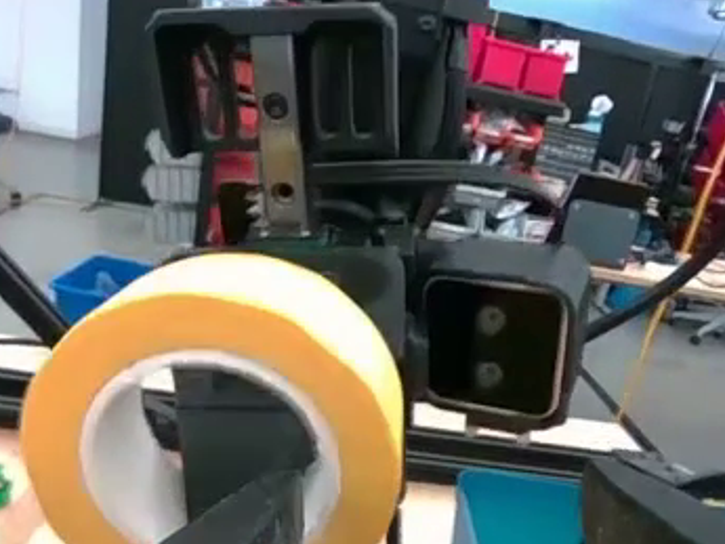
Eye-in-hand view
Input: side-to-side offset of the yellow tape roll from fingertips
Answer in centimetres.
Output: left: 3.0
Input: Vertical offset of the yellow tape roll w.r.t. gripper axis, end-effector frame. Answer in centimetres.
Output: up: 2.9
